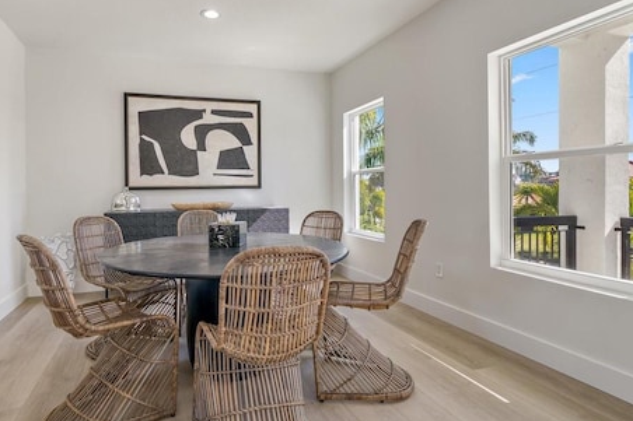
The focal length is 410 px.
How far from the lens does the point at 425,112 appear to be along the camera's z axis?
3.64 metres

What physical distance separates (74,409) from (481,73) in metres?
3.23

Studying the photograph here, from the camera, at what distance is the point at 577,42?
2.66 meters

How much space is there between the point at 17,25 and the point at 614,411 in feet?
16.4

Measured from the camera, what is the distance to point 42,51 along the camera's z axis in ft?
12.9

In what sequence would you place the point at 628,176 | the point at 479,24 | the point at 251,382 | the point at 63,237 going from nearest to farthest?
the point at 251,382, the point at 628,176, the point at 479,24, the point at 63,237

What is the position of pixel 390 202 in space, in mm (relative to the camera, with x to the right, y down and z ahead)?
(703, -91, 4197)

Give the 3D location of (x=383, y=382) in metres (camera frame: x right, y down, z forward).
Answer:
(0.34, 0.91, 2.27)

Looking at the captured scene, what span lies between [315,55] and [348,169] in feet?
4.63

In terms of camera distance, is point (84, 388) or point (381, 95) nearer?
point (84, 388)

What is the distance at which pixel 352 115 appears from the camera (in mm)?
5016

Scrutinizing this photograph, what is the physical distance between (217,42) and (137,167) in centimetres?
161

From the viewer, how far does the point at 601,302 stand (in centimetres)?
241

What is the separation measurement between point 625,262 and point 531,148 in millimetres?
879

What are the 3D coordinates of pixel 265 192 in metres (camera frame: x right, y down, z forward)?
(-0.65, -0.23, 5.02)

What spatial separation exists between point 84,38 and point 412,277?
387 centimetres

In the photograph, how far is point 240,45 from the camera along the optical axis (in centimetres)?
412

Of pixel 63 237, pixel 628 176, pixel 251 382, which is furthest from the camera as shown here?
pixel 63 237

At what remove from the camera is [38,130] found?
12.9 ft

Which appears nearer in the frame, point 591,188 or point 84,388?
point 84,388

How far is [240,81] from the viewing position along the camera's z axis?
4.84 metres

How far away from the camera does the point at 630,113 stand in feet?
7.70

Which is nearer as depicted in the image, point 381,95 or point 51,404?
point 51,404
